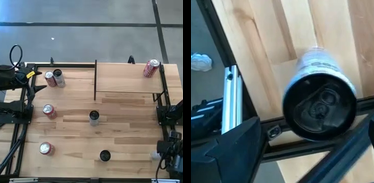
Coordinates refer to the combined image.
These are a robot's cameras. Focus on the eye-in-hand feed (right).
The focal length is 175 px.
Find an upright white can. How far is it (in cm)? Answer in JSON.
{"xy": [320, 101], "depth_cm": 12.5}
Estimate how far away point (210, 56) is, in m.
1.162
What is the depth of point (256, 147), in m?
0.097
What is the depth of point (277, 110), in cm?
30.1
